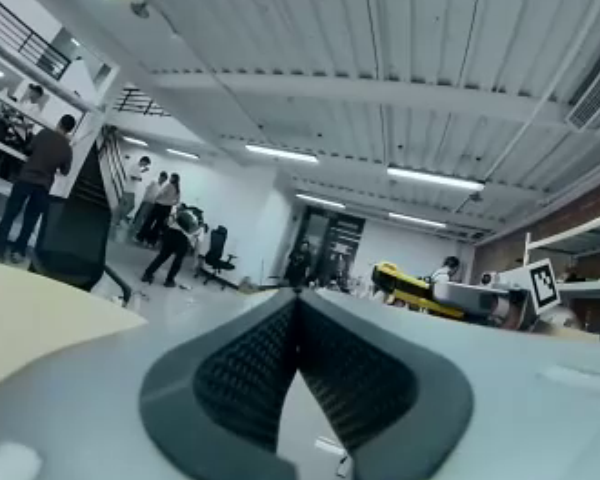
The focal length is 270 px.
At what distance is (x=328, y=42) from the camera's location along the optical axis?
1.898 metres

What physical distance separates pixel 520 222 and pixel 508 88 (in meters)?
2.873

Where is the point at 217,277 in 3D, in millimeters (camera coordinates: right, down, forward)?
(-1607, 771, 5442)

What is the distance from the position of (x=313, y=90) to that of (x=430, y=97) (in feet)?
3.700

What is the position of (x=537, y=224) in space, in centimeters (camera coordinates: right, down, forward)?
(367.5, 0.2, 359.6)

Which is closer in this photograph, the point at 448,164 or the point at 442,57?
the point at 442,57

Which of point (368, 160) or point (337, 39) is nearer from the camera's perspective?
point (337, 39)

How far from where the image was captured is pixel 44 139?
1.957 m

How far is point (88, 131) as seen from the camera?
2.709 meters

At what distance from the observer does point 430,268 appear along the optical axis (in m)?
4.965

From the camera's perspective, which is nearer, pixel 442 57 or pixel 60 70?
pixel 442 57

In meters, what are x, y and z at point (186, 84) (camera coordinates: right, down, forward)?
(-1.534, -1.975, 3.036)

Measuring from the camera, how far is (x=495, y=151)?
274.6 centimetres

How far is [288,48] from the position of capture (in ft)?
6.890

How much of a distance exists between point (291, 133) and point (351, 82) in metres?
1.930

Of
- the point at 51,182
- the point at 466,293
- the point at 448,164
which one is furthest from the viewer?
the point at 448,164

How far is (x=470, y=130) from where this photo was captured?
8.212ft

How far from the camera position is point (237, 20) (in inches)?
73.89

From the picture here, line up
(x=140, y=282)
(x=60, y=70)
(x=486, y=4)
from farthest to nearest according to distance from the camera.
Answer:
(x=60, y=70) → (x=140, y=282) → (x=486, y=4)

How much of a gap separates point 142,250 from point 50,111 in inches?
207.86

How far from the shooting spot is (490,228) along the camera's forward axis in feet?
14.603

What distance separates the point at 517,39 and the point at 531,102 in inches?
28.45

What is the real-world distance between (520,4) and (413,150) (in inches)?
95.44
